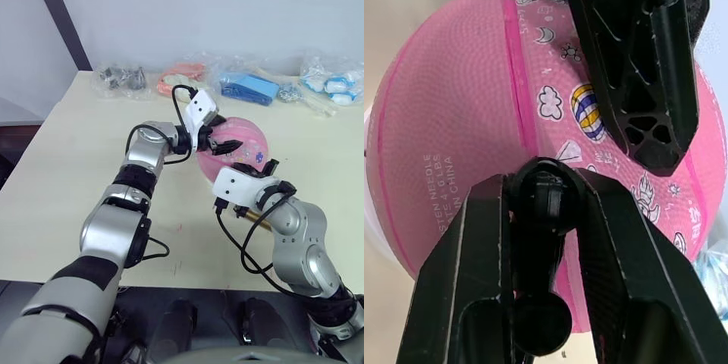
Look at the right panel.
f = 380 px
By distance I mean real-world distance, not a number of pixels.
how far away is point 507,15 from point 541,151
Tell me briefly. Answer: Estimated: 4.9 cm.
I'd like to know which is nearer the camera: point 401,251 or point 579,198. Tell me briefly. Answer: Point 579,198, it seems.
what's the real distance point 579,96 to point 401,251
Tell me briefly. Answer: That's roughly 7.8 cm.
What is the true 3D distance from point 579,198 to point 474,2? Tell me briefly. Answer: The distance is about 8.5 cm.
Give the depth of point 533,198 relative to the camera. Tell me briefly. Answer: Roughly 8.8 cm.
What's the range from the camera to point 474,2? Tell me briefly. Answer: The camera is 12.9 cm from point 474,2.
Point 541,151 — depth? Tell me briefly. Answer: Its depth is about 11.1 cm.
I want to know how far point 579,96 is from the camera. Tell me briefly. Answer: 12.0 cm or so.
